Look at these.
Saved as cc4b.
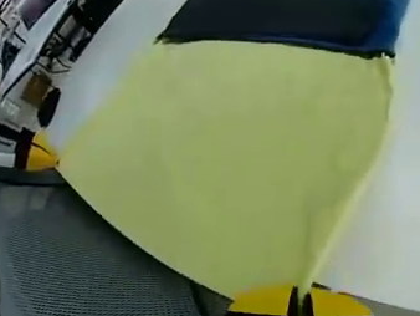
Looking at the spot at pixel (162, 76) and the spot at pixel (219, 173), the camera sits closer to the spot at pixel (219, 173).
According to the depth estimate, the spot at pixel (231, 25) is 0.310 m from the camera.
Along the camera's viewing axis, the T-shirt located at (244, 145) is 0.206 m out.
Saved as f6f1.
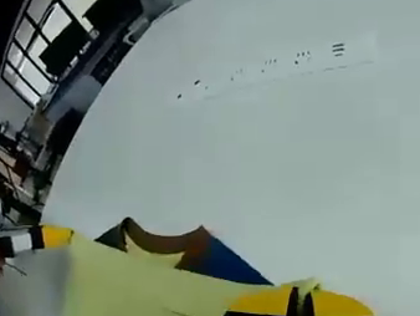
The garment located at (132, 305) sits 0.205 m from the camera.
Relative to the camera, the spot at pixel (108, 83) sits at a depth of 0.772 m.
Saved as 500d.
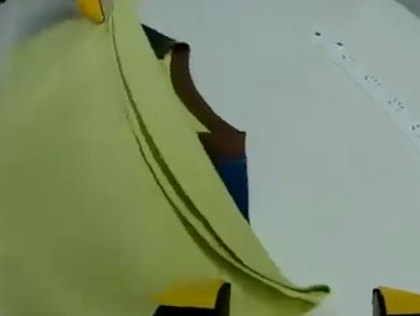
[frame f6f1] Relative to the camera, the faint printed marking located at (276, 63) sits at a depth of 0.291 m.
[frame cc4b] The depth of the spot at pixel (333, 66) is 0.207 m.
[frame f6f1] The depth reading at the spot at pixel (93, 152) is 0.501 m.
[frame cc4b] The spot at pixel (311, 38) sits 0.236 m from the camera.
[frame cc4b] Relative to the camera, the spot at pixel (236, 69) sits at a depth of 0.255 m.
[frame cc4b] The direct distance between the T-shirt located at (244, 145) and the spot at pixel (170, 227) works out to 0.086 m.
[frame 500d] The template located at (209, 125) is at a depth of 0.188 m.
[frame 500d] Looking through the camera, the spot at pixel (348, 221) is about 0.157 m away.
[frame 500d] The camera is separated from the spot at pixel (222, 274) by 0.132 m.
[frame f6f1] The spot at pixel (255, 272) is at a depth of 0.169 m.
